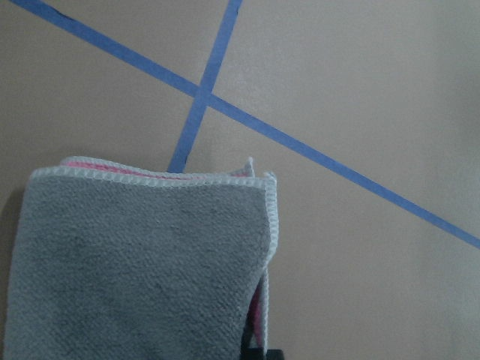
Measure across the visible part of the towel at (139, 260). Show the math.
True span ≈ 12.2 cm
Edge pixels: (13, 257), (267, 264)
Span in the image = √((267 − 13)² + (264 − 257)²) = 254 px
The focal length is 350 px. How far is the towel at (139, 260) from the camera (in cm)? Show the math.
Distance from the camera = focal length × true span ÷ span in the image = 350 × 12.2 ÷ 254 = 16.8 cm
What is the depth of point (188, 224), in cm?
17.8
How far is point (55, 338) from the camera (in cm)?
15.6
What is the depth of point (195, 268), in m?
0.167
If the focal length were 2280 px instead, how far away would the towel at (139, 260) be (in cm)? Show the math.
Distance from the camera = focal length × true span ÷ span in the image = 2280 × 12.2 ÷ 254 = 109.5 cm
